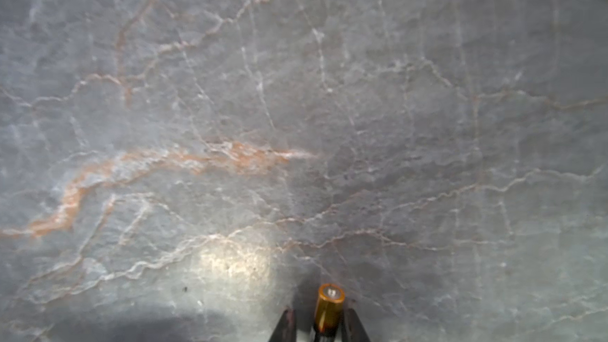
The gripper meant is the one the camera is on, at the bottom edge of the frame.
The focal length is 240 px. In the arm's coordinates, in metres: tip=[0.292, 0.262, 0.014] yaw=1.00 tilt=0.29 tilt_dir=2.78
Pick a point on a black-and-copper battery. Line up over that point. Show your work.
Black-and-copper battery: at (330, 295)
Spot straight below the gripper: (318, 325)
Gap right in the picture ~ 0.005 m
Gap up in the picture ~ 0.014 m
Picture right, in the arm's axes = (cos(yaw), sin(yaw)) = (cos(1.00), sin(1.00)) = (0.540, 0.841)
Picture up, in the arm's axes = (-sin(yaw), cos(yaw)) = (-0.841, 0.540)
Move = gap right * picture right + gap up * picture up = 0.005 * (0.540, 0.841) + 0.014 * (-0.841, 0.540) = (-0.009, 0.012) m
Goal = tip + move = (0.292, 0.262) + (-0.009, 0.012) = (0.283, 0.274) m
Length of the move = sqrt((-0.009)**2 + 0.012**2) = 0.015 m
Lined up before moving (within 0.02 m)? 0.015 < 0.02, so yes
